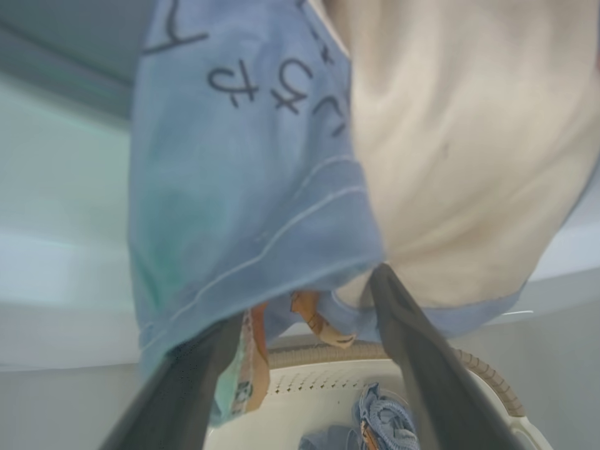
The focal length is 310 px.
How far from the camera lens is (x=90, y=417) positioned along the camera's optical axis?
297 millimetres

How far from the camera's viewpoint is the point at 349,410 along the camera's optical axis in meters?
0.294

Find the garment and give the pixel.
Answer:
[256, 188]

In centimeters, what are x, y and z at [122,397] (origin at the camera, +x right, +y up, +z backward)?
(-17.1, -16.6, -30.8)

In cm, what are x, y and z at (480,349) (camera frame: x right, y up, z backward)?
(23.0, -15.9, -38.7)

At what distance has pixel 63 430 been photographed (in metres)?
0.290

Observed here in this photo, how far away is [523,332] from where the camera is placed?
40.7 cm

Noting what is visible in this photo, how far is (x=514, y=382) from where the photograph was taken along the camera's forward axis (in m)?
0.375

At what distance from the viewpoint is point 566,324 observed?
422 mm

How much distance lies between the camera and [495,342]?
39.5cm

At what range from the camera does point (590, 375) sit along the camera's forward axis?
1.289 feet
